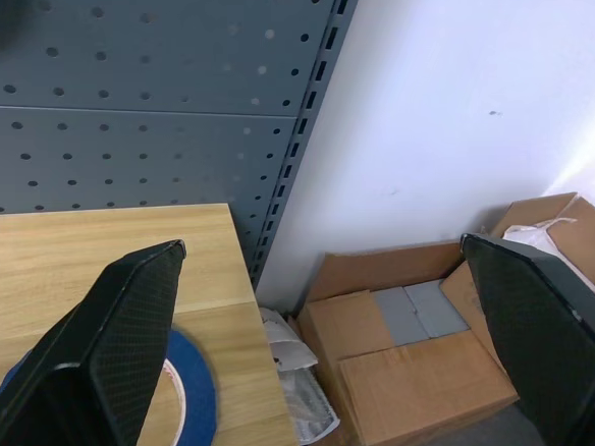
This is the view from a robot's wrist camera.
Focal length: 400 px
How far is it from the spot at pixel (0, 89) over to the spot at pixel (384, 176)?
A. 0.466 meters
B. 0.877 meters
A.
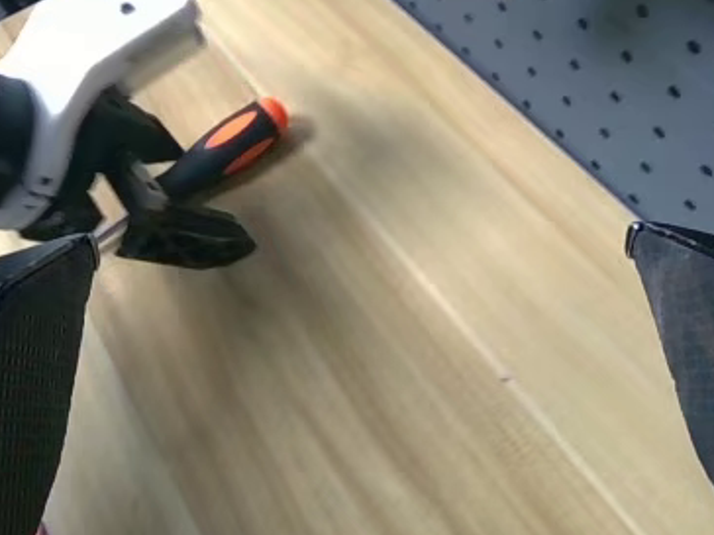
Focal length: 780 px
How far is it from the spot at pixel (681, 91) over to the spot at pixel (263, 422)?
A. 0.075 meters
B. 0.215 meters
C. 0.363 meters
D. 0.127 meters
B.
